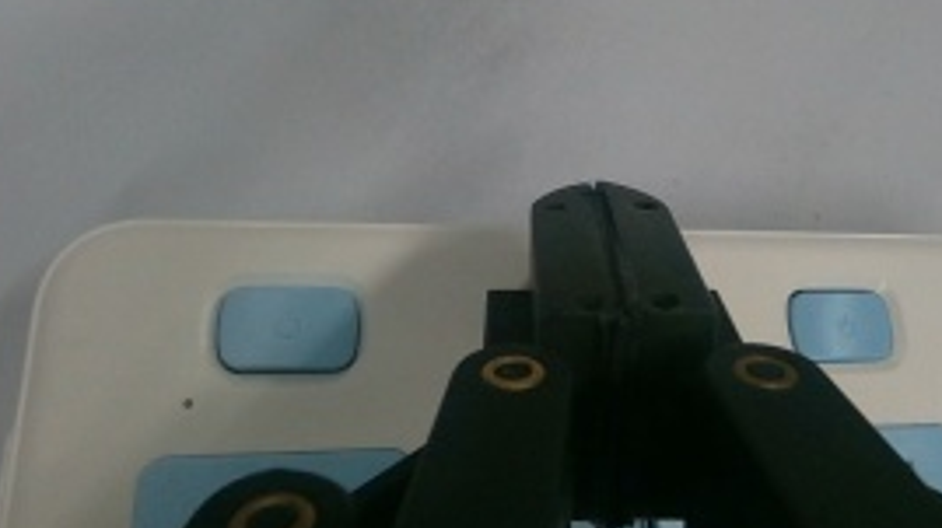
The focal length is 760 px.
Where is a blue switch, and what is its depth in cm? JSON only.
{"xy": [288, 326], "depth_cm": 10.5}
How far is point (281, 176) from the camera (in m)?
0.141
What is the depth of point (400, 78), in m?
0.152
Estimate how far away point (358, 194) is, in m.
0.143
